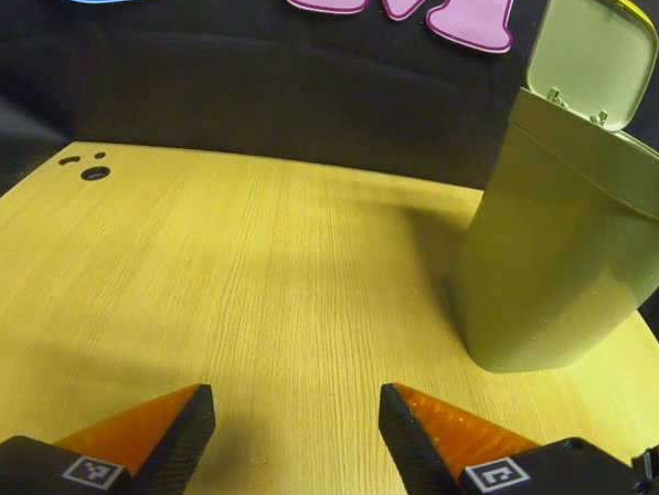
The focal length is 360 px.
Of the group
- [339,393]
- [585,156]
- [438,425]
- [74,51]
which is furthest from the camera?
[74,51]

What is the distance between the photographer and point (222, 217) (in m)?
0.486

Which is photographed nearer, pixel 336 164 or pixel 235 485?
pixel 235 485

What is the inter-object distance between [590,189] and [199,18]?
53.4 centimetres

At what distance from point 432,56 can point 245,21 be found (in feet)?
0.921

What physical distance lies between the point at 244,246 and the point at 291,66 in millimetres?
315

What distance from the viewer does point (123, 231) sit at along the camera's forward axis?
414mm

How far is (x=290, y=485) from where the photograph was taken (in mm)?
214

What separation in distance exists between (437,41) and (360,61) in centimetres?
12.4

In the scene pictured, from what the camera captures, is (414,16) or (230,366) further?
(414,16)

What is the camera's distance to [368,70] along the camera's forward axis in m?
0.469

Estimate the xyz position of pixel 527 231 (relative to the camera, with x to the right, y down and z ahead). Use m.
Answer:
(0.177, -0.015, 0.280)

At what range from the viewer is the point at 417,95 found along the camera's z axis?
19.34 inches

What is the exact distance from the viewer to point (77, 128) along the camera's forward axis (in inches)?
20.41

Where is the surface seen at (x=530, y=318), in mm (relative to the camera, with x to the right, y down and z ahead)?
(180, 72, 273)

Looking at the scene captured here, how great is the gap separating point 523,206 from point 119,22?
607 mm

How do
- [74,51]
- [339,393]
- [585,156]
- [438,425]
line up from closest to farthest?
[438,425] < [585,156] < [339,393] < [74,51]

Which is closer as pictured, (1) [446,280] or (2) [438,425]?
(2) [438,425]

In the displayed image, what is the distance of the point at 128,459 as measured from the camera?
0.076 m

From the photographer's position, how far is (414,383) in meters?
0.316

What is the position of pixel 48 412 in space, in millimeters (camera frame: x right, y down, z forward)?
(-233, 166, 198)

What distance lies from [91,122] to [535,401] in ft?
2.731

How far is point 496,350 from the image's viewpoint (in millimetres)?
317
